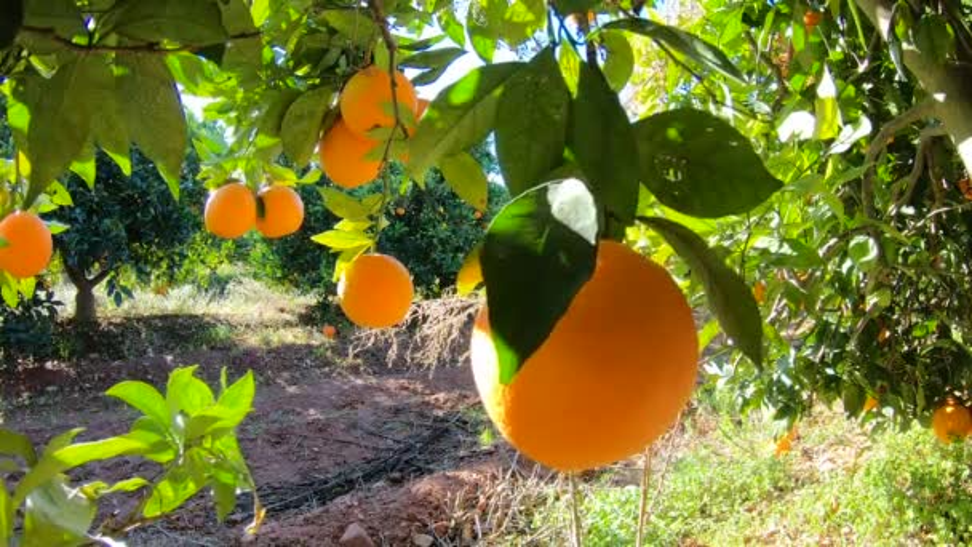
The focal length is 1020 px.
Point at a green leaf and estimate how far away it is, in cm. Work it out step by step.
Location: (536, 266)
Endpoints: (501, 381), (566, 179)
Apparent size = sqrt((566 - 501)^2 + (381 - 179)^2) = 212 px
Real size: about 6.5 cm
Distance = focal length * real size / apparent size = 1020 * 6.5 / 212 = 31.3 cm
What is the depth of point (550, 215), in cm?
32.5
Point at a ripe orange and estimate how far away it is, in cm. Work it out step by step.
Location: (597, 368)
Endpoints: (512, 443), (681, 293)
Apparent size = sqrt((681 - 512)^2 + (443 - 293)^2) = 226 px
Real size: about 8.6 cm
Distance = focal length * real size / apparent size = 1020 * 8.6 / 226 = 38.8 cm
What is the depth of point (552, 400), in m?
0.39
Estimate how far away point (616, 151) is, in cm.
38.8
